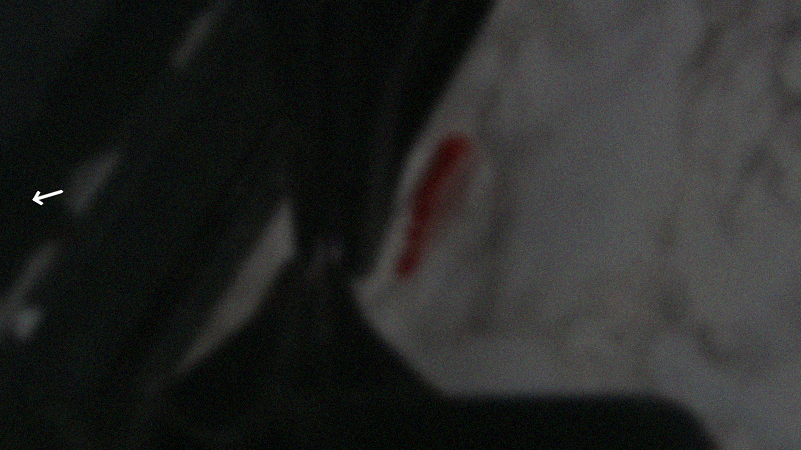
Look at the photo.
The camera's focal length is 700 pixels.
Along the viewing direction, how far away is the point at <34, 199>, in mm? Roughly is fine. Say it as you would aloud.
three hundred seventy-one millimetres
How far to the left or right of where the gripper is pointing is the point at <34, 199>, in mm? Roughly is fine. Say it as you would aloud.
one hundred fifty-seven millimetres left
